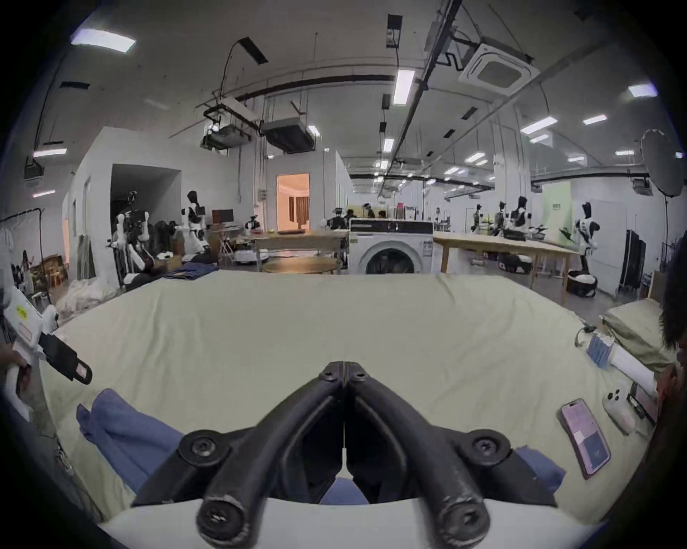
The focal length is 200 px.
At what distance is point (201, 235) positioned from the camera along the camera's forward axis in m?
3.197

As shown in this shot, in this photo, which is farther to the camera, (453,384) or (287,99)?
(287,99)

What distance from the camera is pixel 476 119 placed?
204.74 inches

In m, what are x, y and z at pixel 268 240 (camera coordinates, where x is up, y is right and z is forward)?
(0.284, -0.616, 1.596)

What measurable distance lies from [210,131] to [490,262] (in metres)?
8.146

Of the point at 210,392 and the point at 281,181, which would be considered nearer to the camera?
the point at 210,392

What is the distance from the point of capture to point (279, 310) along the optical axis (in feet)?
1.938

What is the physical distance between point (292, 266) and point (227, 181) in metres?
5.280

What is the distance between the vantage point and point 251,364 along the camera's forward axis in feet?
1.140

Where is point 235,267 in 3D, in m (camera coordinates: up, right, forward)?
(0.150, -2.159, 3.713)

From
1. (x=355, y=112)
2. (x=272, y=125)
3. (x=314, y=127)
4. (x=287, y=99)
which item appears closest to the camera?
(x=272, y=125)

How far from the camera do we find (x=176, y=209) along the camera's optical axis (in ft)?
12.057

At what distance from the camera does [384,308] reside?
60.7 cm

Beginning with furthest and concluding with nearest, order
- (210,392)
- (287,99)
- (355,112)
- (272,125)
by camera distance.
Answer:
(355,112) → (287,99) → (272,125) → (210,392)

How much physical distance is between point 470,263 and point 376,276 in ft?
13.619

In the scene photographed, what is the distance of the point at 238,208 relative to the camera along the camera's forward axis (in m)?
5.585

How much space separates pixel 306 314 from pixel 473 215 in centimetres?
683.5

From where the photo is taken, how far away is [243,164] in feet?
17.226

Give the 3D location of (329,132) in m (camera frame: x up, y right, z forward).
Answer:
(6.088, -0.604, 7.353)

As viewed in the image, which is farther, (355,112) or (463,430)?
(355,112)

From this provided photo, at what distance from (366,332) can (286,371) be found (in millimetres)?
215

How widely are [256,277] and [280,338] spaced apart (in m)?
0.598

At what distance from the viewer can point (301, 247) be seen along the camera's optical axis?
1599mm
